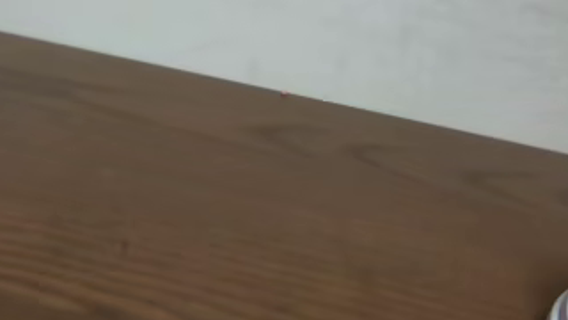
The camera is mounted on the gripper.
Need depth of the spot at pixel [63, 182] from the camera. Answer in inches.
It's roughly 15.9 inches from the lens.

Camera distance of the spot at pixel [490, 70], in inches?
Roughly 23.0 inches from the viewpoint.

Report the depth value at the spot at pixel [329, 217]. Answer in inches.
I'd estimate 16.7 inches.

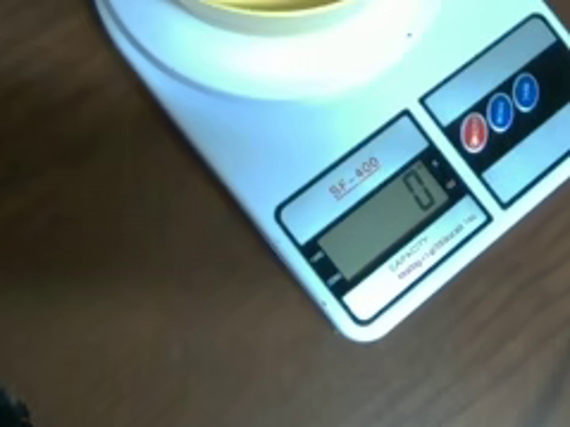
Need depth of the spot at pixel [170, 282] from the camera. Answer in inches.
It's roughly 12.0 inches from the lens.

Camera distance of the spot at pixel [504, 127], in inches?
Roughly 11.9 inches from the viewpoint.

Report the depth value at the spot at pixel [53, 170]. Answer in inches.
I'd estimate 12.4 inches.

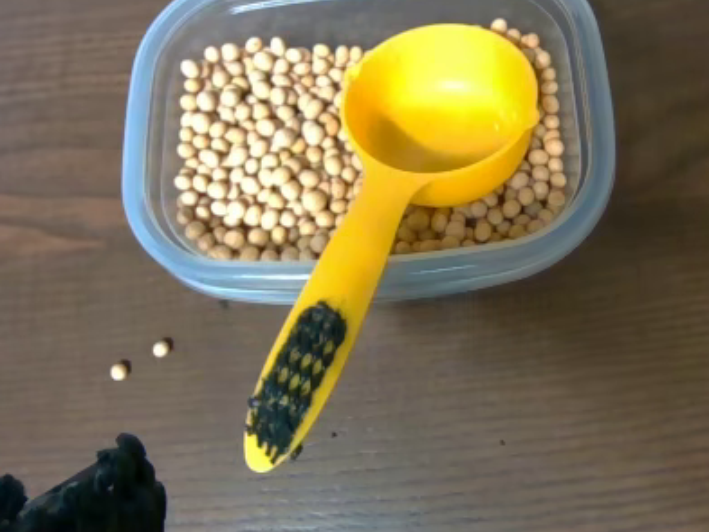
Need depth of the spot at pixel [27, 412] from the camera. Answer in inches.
It's roughly 10.6 inches from the lens.

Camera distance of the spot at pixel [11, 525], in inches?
Roughly 3.0 inches from the viewpoint.

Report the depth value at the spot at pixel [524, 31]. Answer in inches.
I'd estimate 8.1 inches.

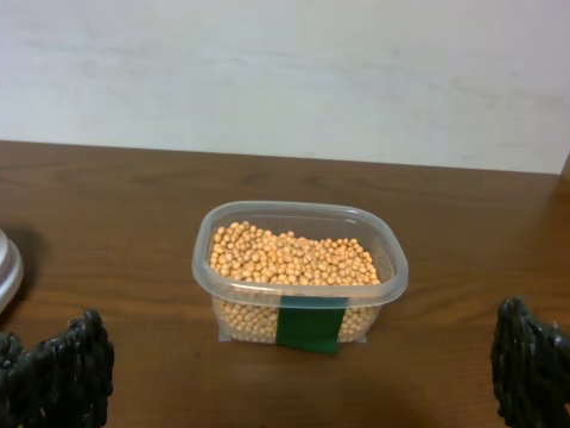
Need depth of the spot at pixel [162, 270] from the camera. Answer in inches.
It's roughly 14.6 inches from the lens.

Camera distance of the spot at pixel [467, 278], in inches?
Roughly 15.9 inches from the viewpoint.

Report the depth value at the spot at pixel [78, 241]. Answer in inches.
I'd estimate 15.6 inches.

